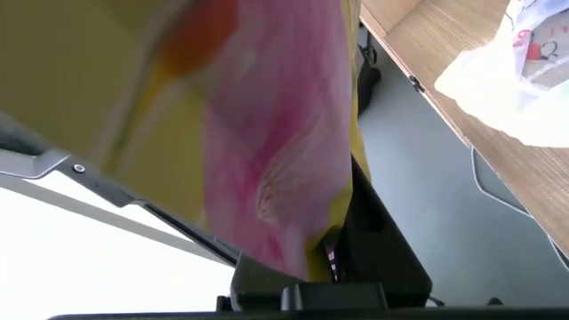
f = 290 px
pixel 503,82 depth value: 42.3 cm
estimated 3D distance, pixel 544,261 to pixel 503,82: 78.6 cm
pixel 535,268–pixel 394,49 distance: 80.7 cm
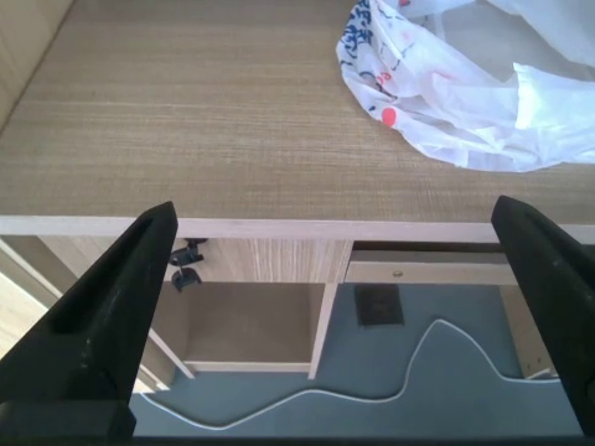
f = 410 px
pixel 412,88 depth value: 33.4 cm
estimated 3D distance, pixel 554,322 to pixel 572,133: 22.2 cm
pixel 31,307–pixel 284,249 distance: 28.8 cm
